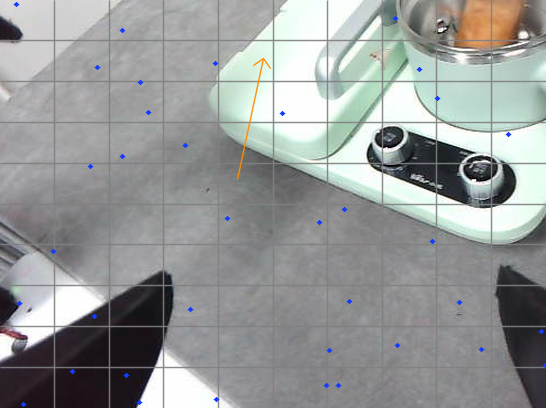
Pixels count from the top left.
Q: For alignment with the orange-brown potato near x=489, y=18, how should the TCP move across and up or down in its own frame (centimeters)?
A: Right by 12.4 centimetres; up by 3.8 centimetres
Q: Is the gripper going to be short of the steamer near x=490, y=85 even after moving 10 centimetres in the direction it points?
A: Yes
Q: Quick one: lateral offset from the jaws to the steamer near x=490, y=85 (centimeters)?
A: Right by 12.1 centimetres
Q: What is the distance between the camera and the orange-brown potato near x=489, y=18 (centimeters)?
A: 40.0 centimetres
